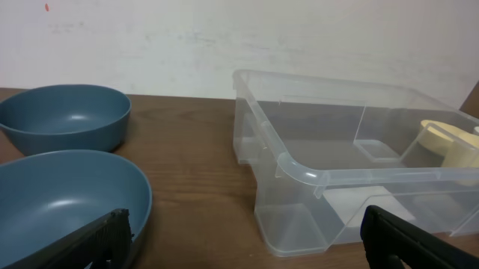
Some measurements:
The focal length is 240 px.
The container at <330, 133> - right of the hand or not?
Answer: Yes
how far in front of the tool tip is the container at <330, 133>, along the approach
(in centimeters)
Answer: 37.0
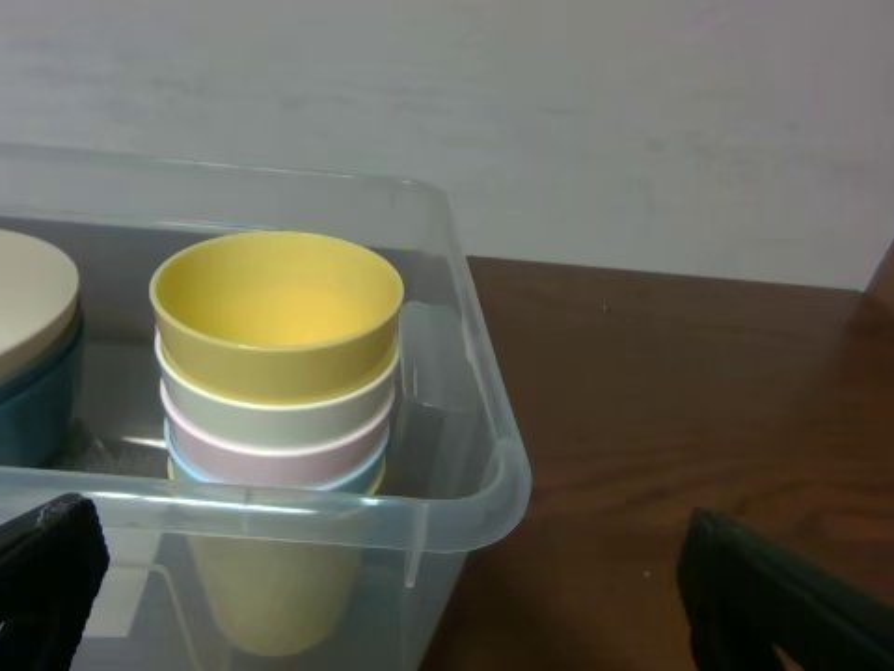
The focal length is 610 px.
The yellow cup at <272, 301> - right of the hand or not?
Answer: No
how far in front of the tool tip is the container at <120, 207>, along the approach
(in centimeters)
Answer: 29.6
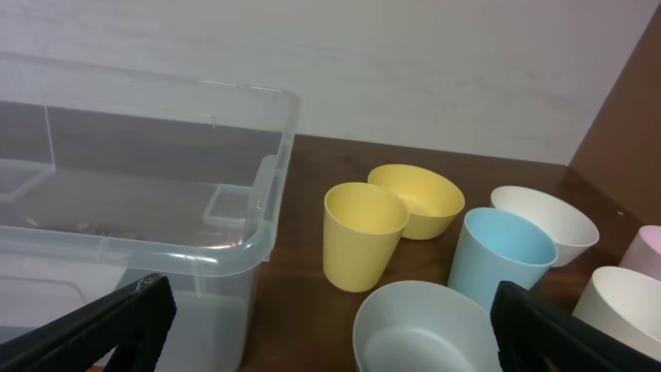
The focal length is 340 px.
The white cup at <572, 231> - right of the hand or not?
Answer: Yes
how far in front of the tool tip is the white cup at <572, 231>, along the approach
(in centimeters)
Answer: 26.4
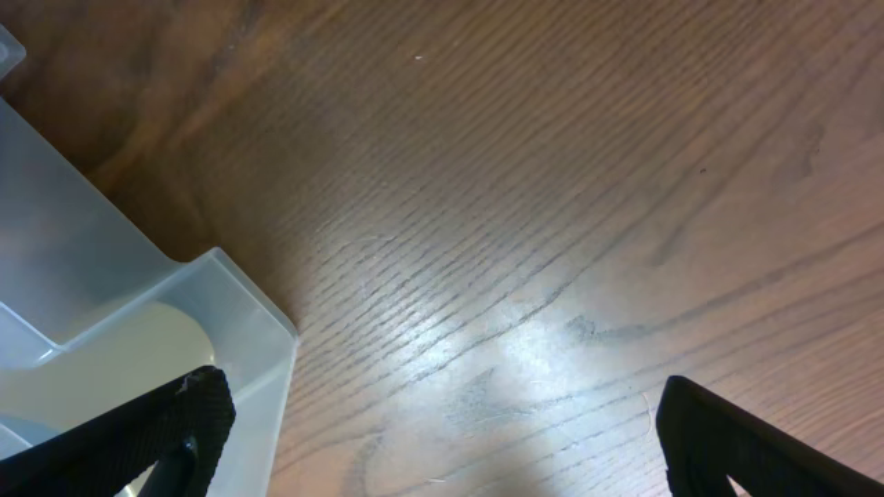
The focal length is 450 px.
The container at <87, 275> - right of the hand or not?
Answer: No
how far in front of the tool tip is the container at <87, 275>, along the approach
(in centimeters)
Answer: 11.2
